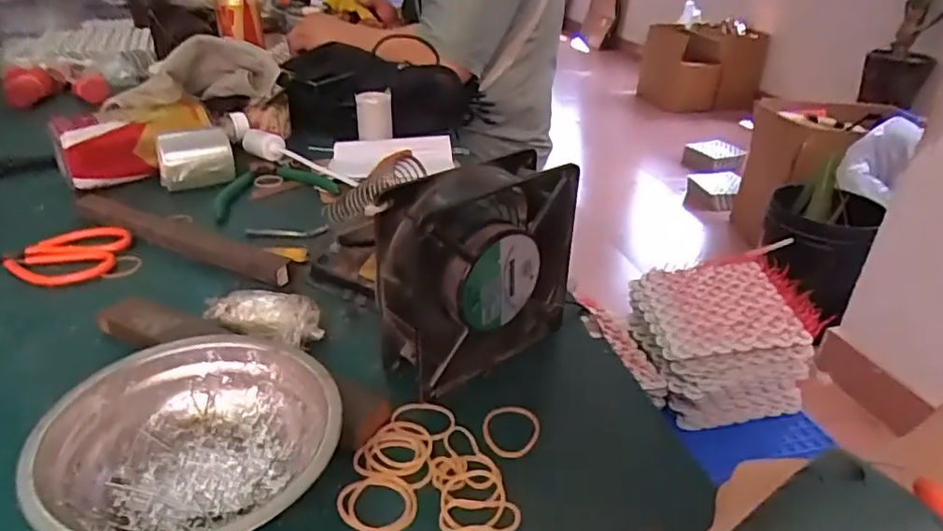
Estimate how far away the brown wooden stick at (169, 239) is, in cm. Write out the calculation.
Edges: (76, 199), (288, 276)
True span ≈ 18.4 cm
Apparent span = √((288 - 76)² + (276 - 199)²) = 226 px
Focal length ≈ 610 px
Depth = focal length · true span / apparent span = 610 · 18.4 / 226 = 49.7 cm
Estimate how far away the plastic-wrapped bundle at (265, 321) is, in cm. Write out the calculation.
Edges: (207, 301), (324, 330)
True span ≈ 7.8 cm
Apparent span = √((324 - 207)² + (330 - 301)²) = 121 px
Depth = focal length · true span / apparent span = 610 · 7.8 / 121 = 39.3 cm
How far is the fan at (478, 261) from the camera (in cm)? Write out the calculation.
Edges: (462, 165), (462, 384)
True span ≈ 13.0 cm
Apparent span = 384 - 165 = 219 px
Depth = focal length · true span / apparent span = 610 · 13.0 / 219 = 36.2 cm
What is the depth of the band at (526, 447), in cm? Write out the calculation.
Edges: (481, 431), (540, 431)
True span ≈ 3.2 cm
Apparent span = 540 - 481 = 59 px
Depth = focal length · true span / apparent span = 610 · 3.2 / 59 = 33.1 cm
